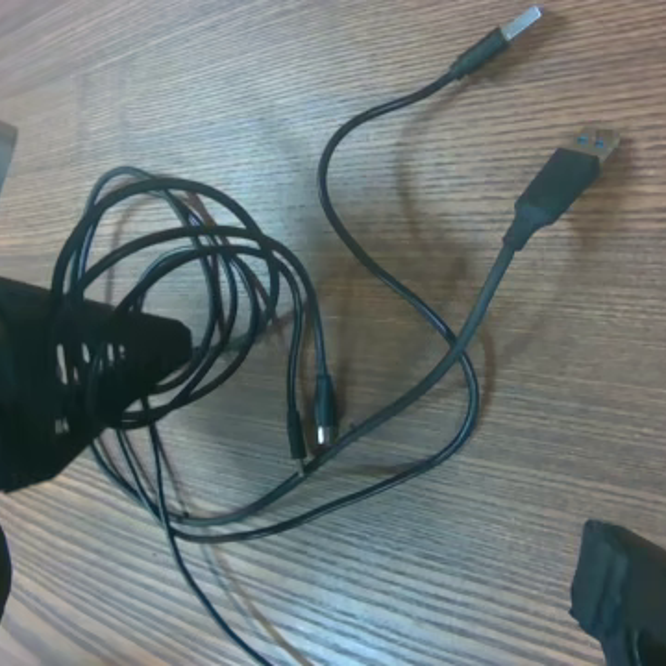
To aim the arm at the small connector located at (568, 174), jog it 8.2 cm to the right and 3.8 cm up.
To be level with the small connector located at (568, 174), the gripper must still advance 11.8 cm.
